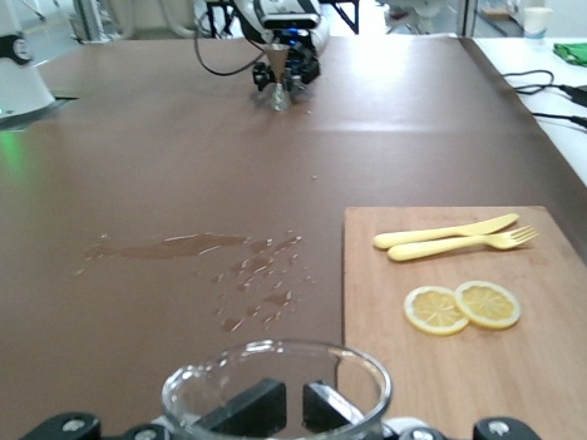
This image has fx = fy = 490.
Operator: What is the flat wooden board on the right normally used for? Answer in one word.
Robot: Cutting
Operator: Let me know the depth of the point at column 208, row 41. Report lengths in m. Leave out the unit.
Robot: 1.505
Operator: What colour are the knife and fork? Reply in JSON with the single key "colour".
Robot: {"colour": "yellow"}
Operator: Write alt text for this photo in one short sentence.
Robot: A robot's view of a brown table with spilled liquid beside a board holding cutlery and lemon slices.
